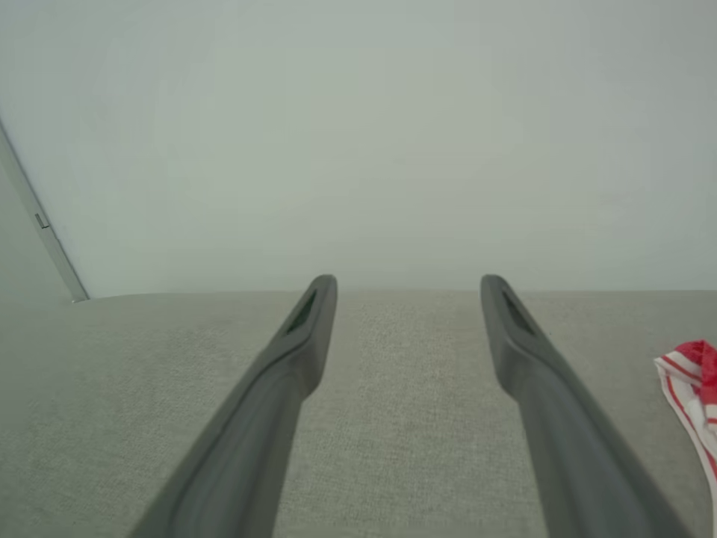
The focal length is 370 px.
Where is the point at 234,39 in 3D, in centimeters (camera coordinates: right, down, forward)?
(-19.7, -36.8, 60.1)

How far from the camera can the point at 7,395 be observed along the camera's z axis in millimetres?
405

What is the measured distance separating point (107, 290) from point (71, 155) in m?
0.331

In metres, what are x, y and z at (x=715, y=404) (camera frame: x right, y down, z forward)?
(0.231, 0.089, 0.205)

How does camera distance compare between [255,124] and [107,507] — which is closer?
[107,507]

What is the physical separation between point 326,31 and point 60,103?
22.94 inches

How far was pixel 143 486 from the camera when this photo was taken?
10.54 inches

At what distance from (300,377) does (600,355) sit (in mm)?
312

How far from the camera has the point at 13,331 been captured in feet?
1.916

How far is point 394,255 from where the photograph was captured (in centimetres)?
67.0

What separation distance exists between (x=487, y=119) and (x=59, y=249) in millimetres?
1033

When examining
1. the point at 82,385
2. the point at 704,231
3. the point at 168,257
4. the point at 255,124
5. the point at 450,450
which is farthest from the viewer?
the point at 168,257

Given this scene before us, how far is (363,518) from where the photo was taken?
21.4 cm

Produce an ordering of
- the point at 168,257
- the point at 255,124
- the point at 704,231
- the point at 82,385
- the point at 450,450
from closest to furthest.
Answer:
the point at 450,450 → the point at 82,385 → the point at 704,231 → the point at 255,124 → the point at 168,257

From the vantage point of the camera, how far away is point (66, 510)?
0.859ft

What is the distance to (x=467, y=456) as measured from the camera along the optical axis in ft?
0.768

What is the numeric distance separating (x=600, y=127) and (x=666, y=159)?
10.8 cm

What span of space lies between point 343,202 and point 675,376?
0.533 m

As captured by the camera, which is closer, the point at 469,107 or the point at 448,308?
the point at 448,308

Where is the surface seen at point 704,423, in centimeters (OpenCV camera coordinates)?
(22.5, 10.2, 20.8)

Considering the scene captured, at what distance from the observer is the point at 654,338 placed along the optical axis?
304 millimetres

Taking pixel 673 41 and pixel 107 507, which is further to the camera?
pixel 673 41

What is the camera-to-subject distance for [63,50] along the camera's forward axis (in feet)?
2.323
